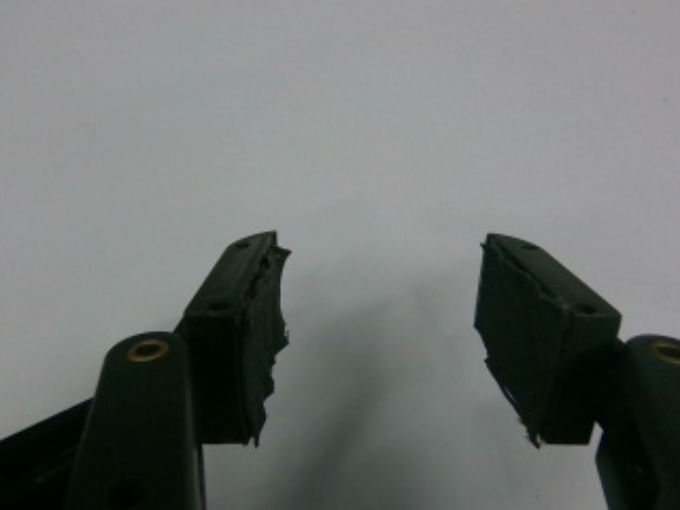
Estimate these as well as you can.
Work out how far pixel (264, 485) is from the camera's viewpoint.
Estimated at 12.2 cm.
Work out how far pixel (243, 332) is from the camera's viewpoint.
I'd say 7.6 cm.
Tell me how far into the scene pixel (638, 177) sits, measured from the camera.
Roughly 17.8 cm.
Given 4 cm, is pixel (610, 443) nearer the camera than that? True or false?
false
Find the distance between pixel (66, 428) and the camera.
Roughly 6.6 cm from the viewpoint.
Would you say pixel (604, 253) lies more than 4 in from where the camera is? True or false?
true
